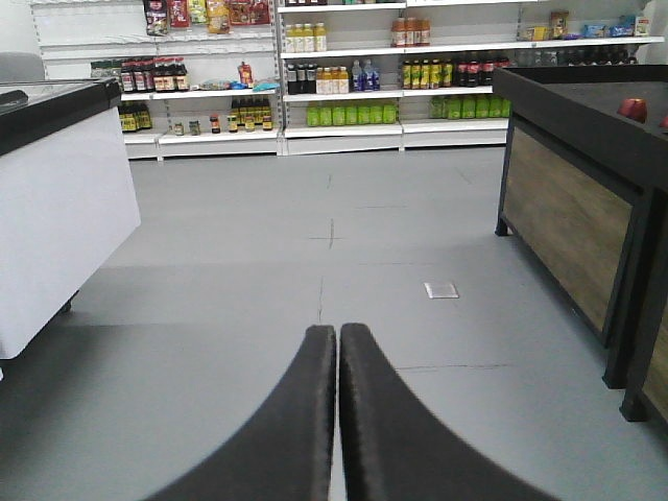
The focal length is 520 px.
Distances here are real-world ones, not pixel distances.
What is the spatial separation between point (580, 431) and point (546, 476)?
0.20 m

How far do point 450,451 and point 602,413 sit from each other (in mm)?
1590

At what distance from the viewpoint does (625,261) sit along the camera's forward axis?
4.551 ft

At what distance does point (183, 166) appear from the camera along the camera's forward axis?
3854mm

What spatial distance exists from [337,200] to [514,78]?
4.276 feet

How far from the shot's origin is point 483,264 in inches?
87.52

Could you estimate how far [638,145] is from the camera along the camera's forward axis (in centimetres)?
119.1

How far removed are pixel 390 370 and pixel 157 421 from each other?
1.53 metres

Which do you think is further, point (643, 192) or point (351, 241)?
point (351, 241)

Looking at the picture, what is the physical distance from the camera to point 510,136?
7.419 feet

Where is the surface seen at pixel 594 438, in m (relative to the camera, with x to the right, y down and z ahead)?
(0.674, 0.525, 1.335)

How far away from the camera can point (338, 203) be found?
3.00 meters

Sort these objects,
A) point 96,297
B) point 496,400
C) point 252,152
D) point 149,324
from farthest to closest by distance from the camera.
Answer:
point 252,152, point 96,297, point 149,324, point 496,400

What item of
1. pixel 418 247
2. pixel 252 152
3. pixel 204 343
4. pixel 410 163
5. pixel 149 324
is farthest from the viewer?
pixel 252 152

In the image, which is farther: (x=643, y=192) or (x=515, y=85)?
(x=515, y=85)

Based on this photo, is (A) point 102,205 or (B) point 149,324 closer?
(A) point 102,205

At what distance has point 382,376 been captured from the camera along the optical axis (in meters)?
0.09

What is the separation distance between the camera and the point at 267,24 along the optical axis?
3.99 m

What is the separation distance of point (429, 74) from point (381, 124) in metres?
0.52

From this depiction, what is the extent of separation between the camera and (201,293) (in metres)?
2.10

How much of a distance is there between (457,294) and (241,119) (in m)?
2.62

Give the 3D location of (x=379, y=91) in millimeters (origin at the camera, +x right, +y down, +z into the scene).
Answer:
(363, -1087, 3928)

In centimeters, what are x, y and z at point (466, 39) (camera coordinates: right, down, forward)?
(104.3, -151.5, 402.7)
